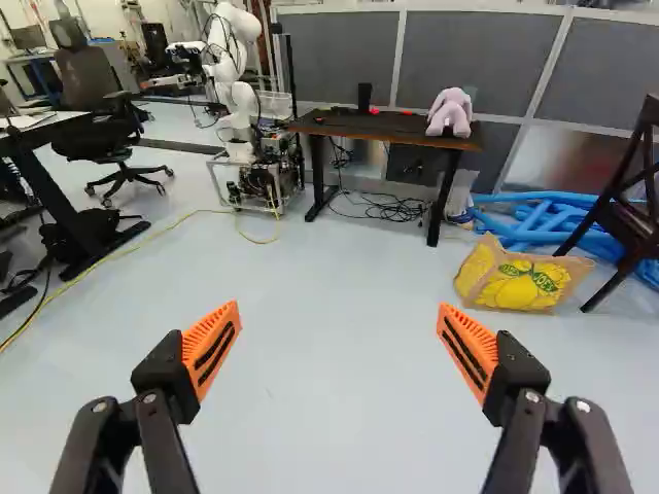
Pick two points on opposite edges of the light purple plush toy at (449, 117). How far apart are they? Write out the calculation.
Physical size ≈ 23.8 cm
Opposite edges: (448, 134), (451, 87)
Size in pixels = √((451 − 448)² + (134 − 87)²) = 47 px
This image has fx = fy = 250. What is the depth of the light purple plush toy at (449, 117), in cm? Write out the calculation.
Distance = focal length × physical size / size in pixels = 250 × 23.8 / 47 = 126.6 cm
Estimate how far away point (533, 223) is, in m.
1.53
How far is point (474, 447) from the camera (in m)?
0.81
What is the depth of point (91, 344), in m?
1.08
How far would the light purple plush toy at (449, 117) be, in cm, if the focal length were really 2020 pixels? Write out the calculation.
Distance = focal length × physical size / size in pixels = 2020 × 23.8 / 47 = 1022.9 cm
